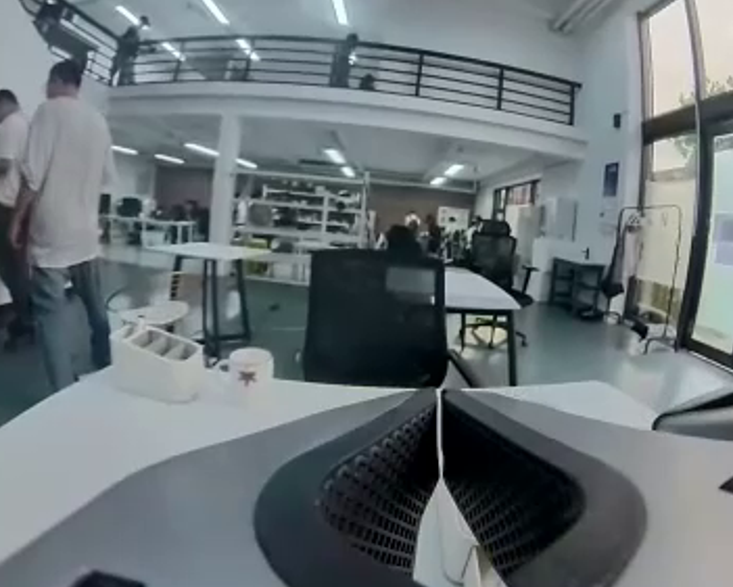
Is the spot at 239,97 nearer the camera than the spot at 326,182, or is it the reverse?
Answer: spot at 239,97
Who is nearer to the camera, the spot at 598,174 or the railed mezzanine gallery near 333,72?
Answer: spot at 598,174
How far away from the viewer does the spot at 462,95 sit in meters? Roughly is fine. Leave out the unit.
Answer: 3.9
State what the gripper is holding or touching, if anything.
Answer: Nothing that can be clearly seen.
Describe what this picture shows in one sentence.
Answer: A wide-angle view from a white desk looks across a bright, two-level workspace with office chairs, tables, shelves, a railed upper level and several people, with a white mug and a white compartmented holder on the desk.
